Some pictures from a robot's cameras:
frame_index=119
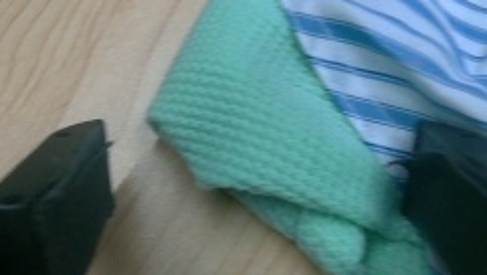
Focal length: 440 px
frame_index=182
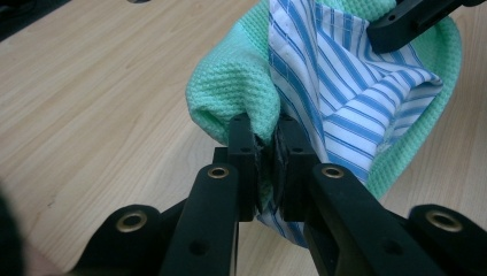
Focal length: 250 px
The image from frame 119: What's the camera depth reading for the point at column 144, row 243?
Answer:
approx. 9.8 centimetres
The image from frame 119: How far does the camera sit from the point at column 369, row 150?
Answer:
approx. 9.4 centimetres
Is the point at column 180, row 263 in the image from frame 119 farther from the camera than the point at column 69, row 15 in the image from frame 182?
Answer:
no
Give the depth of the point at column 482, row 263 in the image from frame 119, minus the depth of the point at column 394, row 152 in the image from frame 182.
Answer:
-8.2 centimetres
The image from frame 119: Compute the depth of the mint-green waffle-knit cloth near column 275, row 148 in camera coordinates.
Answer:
approx. 8.9 centimetres
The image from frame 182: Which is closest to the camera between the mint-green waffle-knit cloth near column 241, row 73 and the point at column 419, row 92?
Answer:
the mint-green waffle-knit cloth near column 241, row 73
